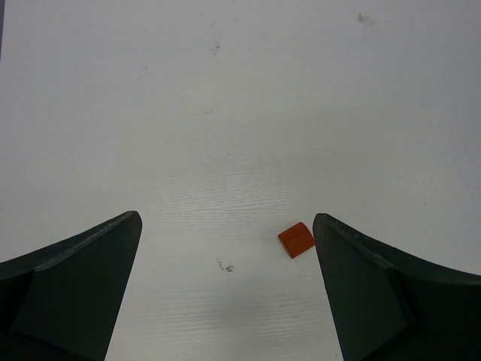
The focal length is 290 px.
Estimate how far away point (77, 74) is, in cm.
37.3
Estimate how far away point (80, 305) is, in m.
0.093
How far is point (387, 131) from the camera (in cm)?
34.4
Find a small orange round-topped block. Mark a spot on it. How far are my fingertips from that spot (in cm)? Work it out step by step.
Where the fingertips would meet: pixel (226, 218), depth ≈ 14.9 cm
Small orange round-topped block: pixel (296, 239), depth ≈ 30.7 cm
Ahead = object depth - fingertip depth = 30.7 - 14.9 = 15.8 cm
Right of the fingertips ≈ 6.7 cm
Down from the fingertips ≈ 4.0 cm
Straight-line distance = sqrt(ahead^2 + right^2 + down^2) = sqrt(15.8^2 + 6.7^2 + 4.0^2) = 17.6 cm
